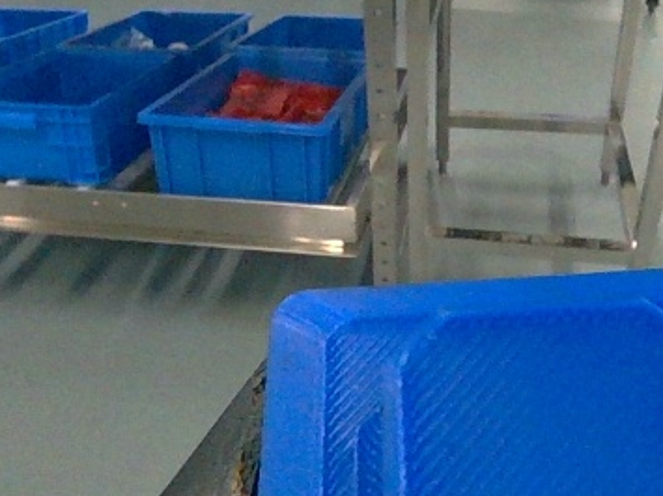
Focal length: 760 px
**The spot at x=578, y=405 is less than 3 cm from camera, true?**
nope

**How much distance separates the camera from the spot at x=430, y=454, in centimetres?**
Estimated at 6.5 cm.

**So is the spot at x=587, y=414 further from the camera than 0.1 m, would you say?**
nope

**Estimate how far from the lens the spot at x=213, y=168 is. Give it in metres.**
That's 1.426 m.

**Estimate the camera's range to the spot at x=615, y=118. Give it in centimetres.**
Its depth is about 194.1 cm.

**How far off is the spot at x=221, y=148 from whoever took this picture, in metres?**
1.396 m, roughly.

